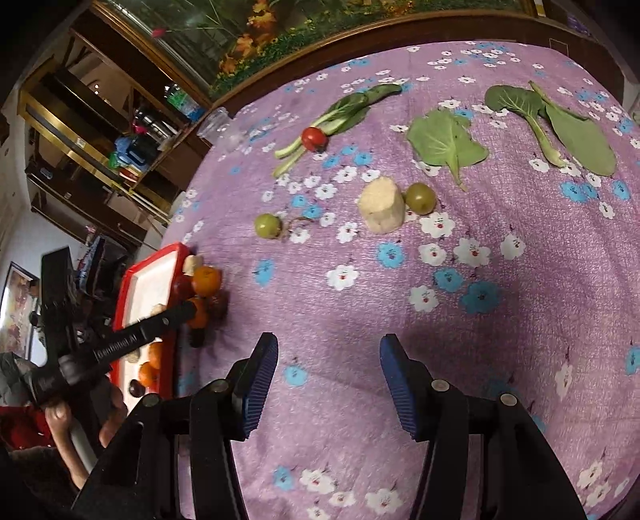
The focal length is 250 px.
Operator: I need to know: is the surface at (209, 170) nearer the camera than the surface at (298, 379) is?
Robot: No.
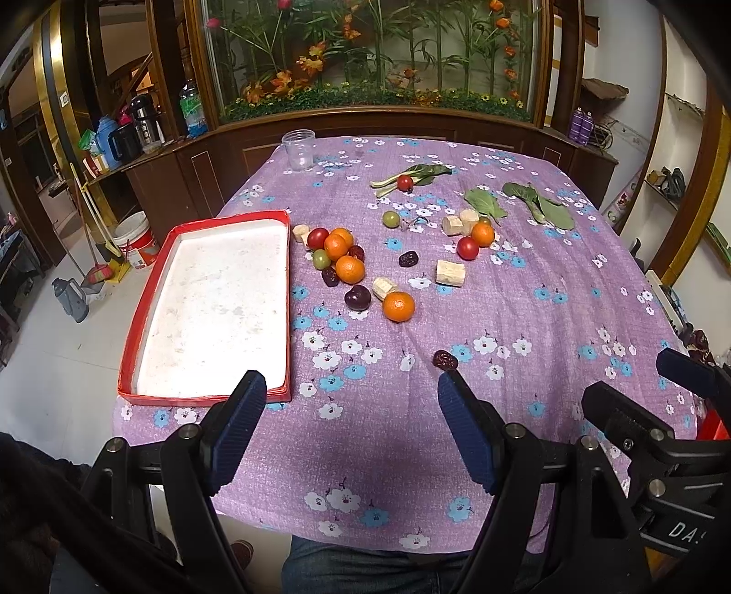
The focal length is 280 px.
Operator: I need to know: is the surface at (341, 539) nearer the camera than the surface at (527, 263) is?
Robot: Yes.
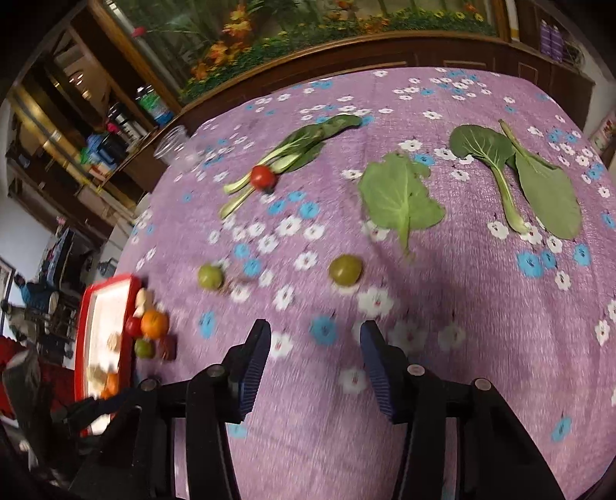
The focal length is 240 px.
Operator: I need to know: is the surface at (492, 207) nearer the camera than the surface at (250, 124) is?
Robot: Yes.
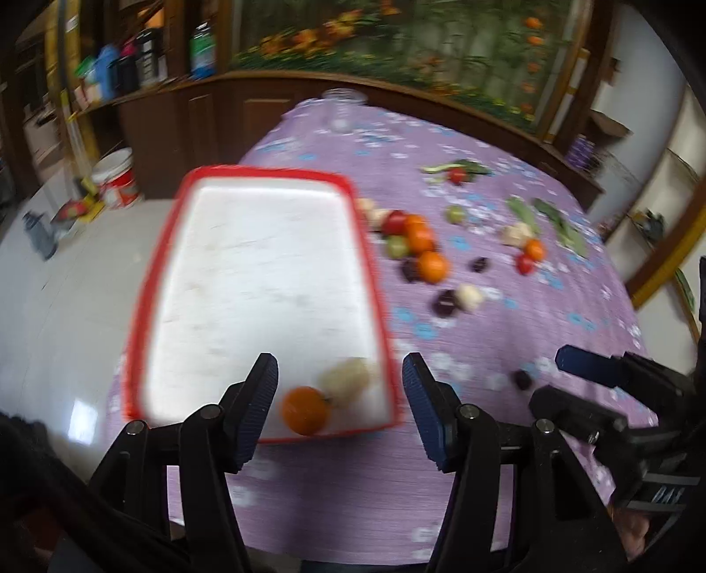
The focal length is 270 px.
Operator: I need to know: is the surface at (572, 302) nearer the camera than the surface at (455, 331) is?
Robot: No.
